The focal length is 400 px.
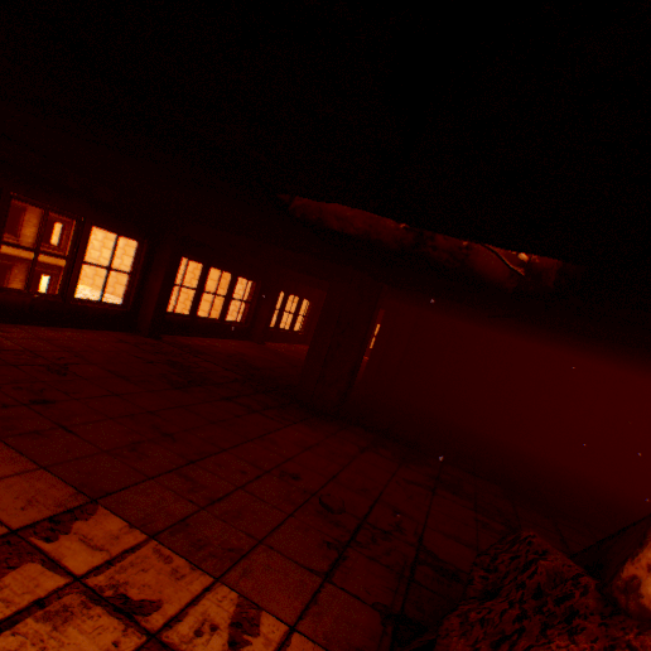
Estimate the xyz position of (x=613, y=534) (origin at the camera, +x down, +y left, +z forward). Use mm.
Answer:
(939, -1291, 1759)

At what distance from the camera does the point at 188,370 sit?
23.7 ft

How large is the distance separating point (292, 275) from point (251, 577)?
11223mm

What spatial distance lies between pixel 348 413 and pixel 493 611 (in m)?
6.57

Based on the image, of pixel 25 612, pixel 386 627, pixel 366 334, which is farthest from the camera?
pixel 366 334

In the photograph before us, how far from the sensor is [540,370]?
1065 cm

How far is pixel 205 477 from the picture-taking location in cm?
365

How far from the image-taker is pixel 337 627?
2.37 meters

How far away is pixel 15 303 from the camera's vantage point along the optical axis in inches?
260

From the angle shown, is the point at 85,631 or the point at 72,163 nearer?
the point at 85,631

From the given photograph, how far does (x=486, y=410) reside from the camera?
11.0 m

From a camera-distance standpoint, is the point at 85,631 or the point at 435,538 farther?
the point at 435,538

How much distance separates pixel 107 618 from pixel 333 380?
5539 mm

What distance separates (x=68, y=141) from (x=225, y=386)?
160 inches

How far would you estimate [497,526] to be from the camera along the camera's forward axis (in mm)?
4741

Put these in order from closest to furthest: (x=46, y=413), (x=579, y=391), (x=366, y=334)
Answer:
(x=46, y=413), (x=366, y=334), (x=579, y=391)

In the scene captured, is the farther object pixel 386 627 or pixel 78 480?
pixel 78 480

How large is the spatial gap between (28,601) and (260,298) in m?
12.0

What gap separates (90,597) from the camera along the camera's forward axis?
2.03 metres

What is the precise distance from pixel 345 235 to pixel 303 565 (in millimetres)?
2786

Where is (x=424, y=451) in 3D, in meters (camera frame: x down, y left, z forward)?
(2.24, -1.76, 7.04)

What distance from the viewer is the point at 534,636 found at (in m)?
1.30

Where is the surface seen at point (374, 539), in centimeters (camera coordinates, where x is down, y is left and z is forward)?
(194, -44, 353)
